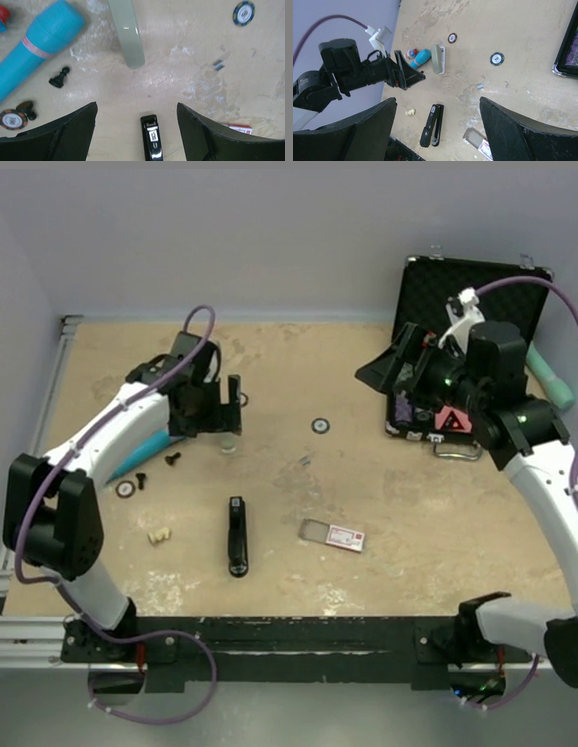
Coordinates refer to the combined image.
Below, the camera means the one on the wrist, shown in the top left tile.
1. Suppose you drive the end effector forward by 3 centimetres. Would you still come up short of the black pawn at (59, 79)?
yes
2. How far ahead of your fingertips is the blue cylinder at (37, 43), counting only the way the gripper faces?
about 6.6 centimetres
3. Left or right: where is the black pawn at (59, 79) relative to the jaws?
left
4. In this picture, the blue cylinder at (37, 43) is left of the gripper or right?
left
